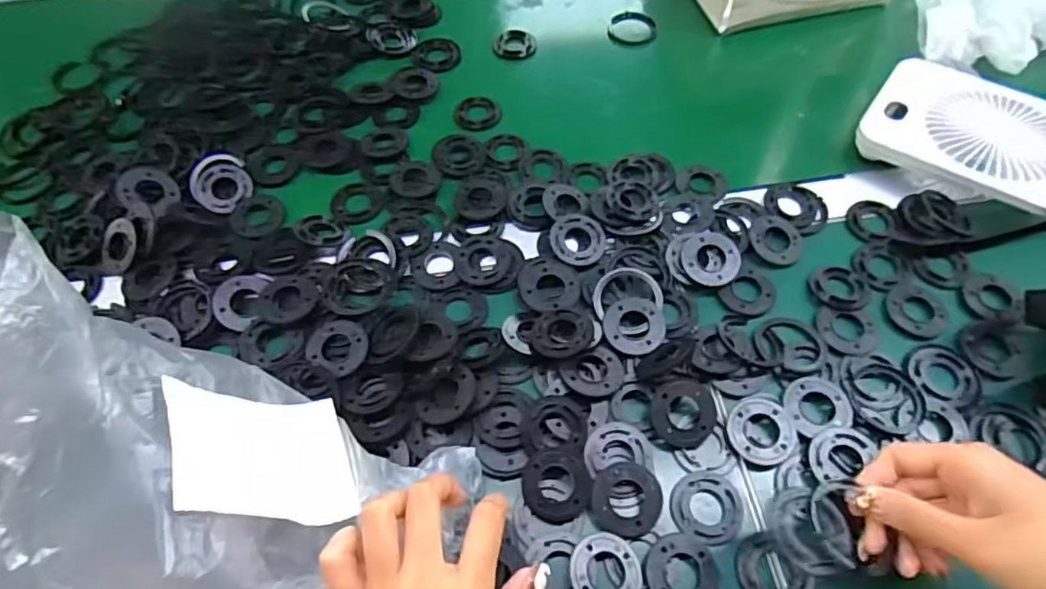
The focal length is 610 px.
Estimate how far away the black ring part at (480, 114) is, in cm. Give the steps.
Edge pixels: (453, 114), (501, 114)
Physical size ≈ 4.6 cm
Size in the image = 501 - 453 = 48 px
Distance from the camera = focal length · physical size / size in the image = 610 · 4.6 / 48 = 58.5 cm
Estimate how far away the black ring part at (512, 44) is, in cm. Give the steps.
Edge pixels: (493, 46), (537, 46)
Physical size ≈ 4.6 cm
Size in the image = 537 - 493 = 44 px
Distance from the camera = focal length · physical size / size in the image = 610 · 4.6 / 44 = 63.8 cm
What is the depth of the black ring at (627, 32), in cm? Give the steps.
Edge pixels: (607, 28), (656, 28)
Physical size ≈ 5.3 cm
Size in the image = 656 - 607 = 49 px
Distance from the camera = focal length · physical size / size in the image = 610 · 5.3 / 49 = 66.0 cm
